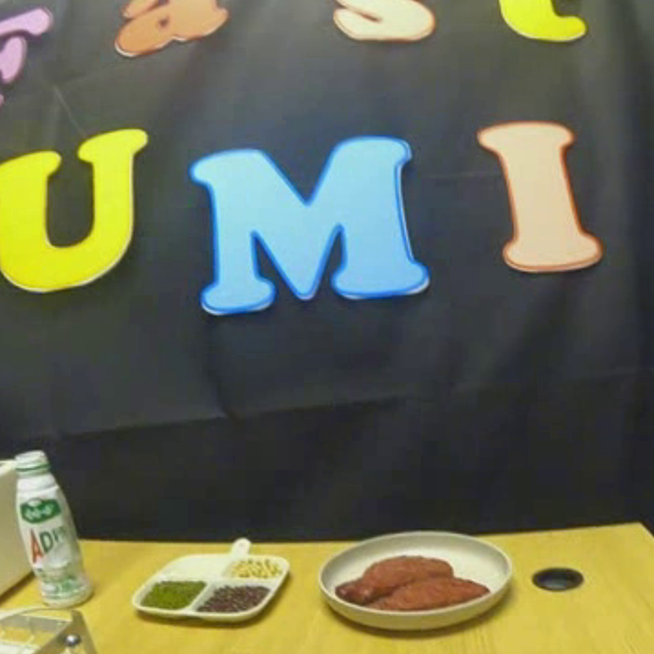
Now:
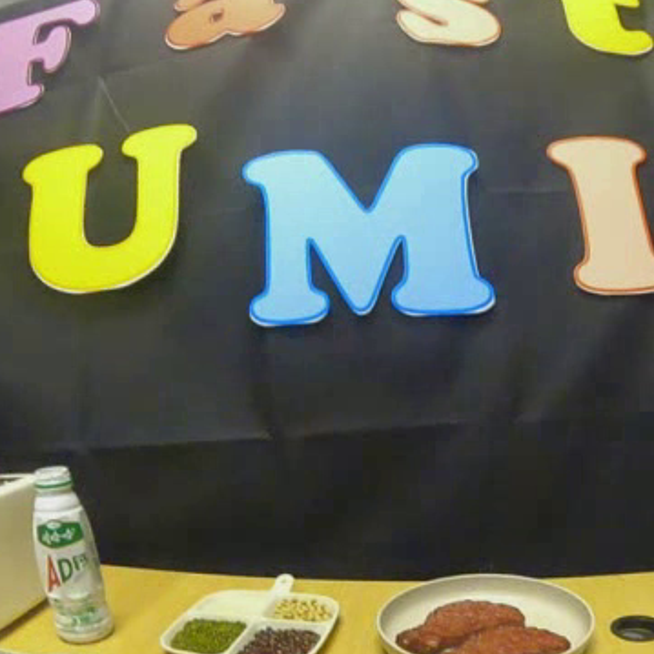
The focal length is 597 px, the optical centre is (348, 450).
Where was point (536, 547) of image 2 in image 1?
[476, 510]
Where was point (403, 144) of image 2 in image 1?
[340, 138]
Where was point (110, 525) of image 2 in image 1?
[85, 503]
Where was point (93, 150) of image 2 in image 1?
[51, 156]
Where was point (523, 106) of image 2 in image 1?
[456, 96]
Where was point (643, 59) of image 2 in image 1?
[576, 44]
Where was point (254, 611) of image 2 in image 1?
[213, 572]
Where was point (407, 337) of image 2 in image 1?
[348, 319]
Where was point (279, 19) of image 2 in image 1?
[222, 22]
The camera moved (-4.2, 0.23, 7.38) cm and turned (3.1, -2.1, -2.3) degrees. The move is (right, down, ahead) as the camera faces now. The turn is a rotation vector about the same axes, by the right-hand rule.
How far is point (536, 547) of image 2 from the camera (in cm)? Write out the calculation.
Match in image 1: (476, 510)
Lens distortion: too large to triangulate
Depth by eye ≈ 80.6 cm
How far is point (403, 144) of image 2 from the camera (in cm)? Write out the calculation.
Match in image 1: (340, 138)
Lens distortion: too large to triangulate
Depth by eye ≈ 74.5 cm
